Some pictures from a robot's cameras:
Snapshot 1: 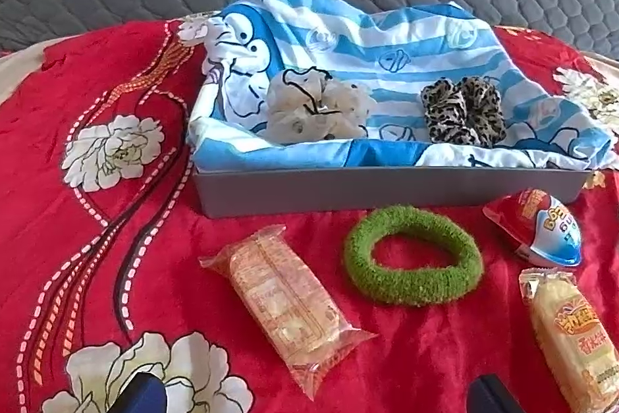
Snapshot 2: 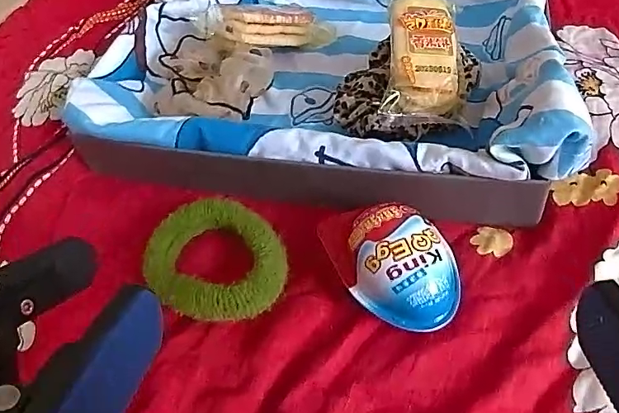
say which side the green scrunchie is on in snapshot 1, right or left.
Right.
